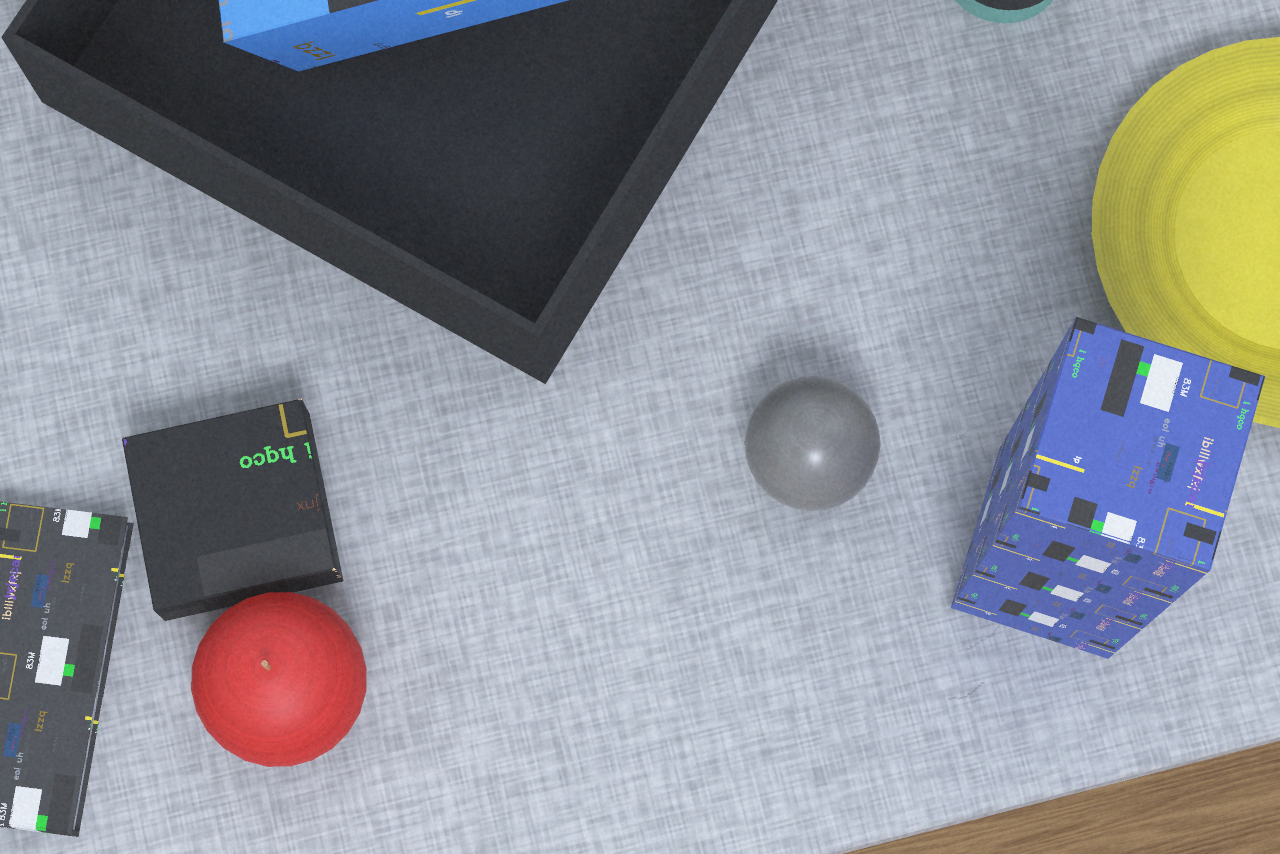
In the real scene, the ball seen at (x=812, y=443) and the box seen at (x=1108, y=489) are separated by 18.1cm, point to point.
The 3D distance between the point at (x=331, y=707) and the point at (x=160, y=501) comes to 12.1cm.
The distance separating the point at (x=1035, y=587) and the point at (x=82, y=753) is roughly 39.5cm.
Between the box seen at (x=1108, y=489) and the ball seen at (x=812, y=443), the one lying at greater depth is the ball.
